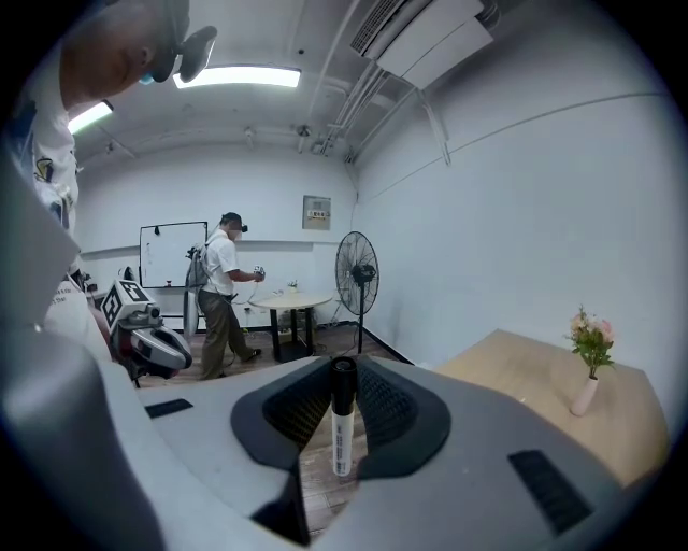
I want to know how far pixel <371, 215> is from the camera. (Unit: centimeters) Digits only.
234.6

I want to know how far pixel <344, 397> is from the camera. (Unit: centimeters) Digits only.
9.8

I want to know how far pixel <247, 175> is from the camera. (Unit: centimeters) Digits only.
210.5

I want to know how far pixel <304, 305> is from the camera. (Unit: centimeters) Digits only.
151.7

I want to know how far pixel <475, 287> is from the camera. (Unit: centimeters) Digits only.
101.1

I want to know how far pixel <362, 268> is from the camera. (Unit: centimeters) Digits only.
152.9

